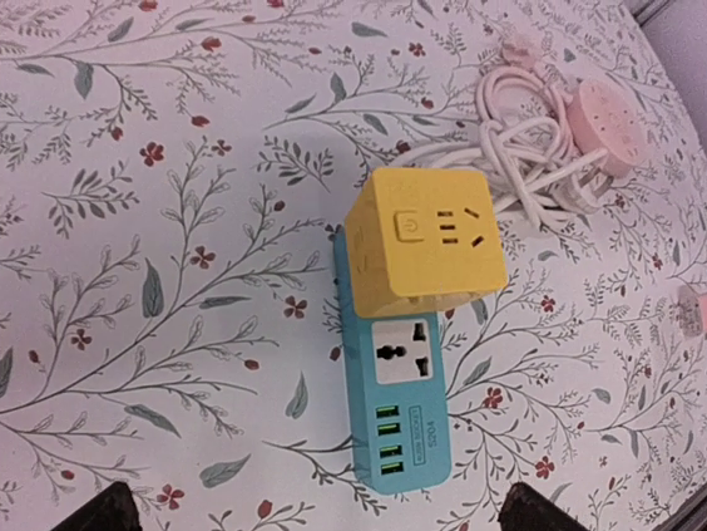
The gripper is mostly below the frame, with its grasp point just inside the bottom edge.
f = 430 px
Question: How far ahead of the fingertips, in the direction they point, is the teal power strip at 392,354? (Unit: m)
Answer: 0.131 metres or so.

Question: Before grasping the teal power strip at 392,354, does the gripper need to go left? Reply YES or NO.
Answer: NO.

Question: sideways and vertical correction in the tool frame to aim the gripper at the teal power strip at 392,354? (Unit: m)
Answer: Shift 0.040 metres right and 0.038 metres down.

